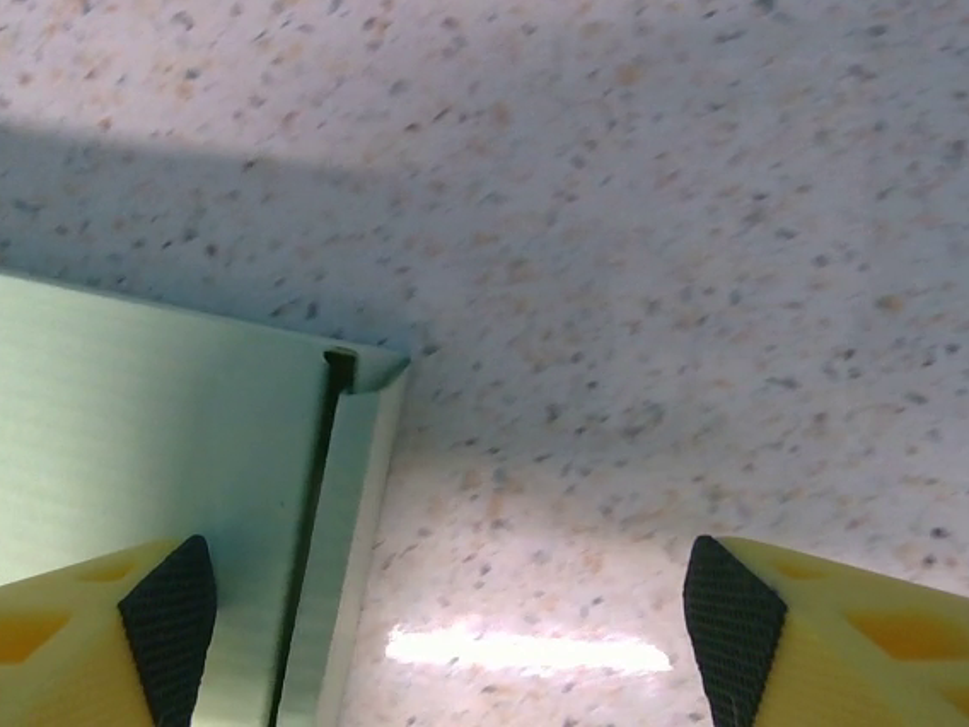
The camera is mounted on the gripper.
The side-to-side move that centers the gripper on the box located at (81, 420) is 65 millimeters to the left.
In the gripper's forward direction, the gap from the tips to the box located at (81, 420) measures 28 millimeters.
In end-effector coordinates, the vertical delta from the gripper's pointing axis to the box located at (81, 420) is 6 millimeters up.
